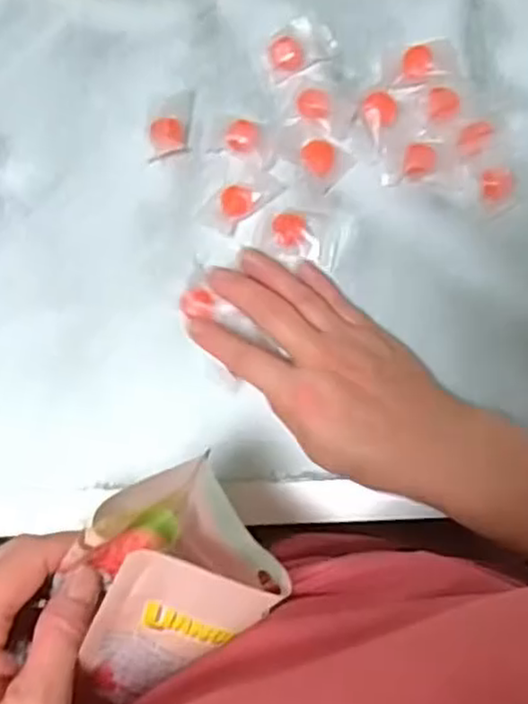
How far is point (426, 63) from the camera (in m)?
0.45
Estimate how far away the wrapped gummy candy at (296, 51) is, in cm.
46.7
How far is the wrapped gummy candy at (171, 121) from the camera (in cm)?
46.0
